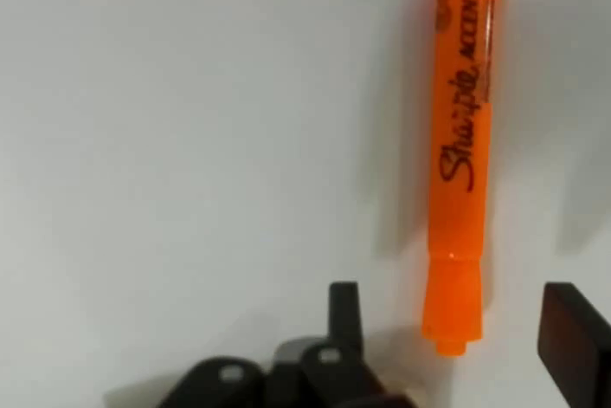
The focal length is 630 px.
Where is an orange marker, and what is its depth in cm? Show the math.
Position in the image: (469, 98)
Opposite edges: (431, 144), (488, 147)
Size in pixels = sqrt((488 - 431)^2 + (147 - 144)^2) = 57 px
Physical size ≈ 1.6 cm
Depth = focal length * physical size / size in pixels = 630 * 1.6 / 57 = 17.7 cm
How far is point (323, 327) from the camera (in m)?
0.204
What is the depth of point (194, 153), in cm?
19.6
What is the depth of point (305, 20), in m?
0.194
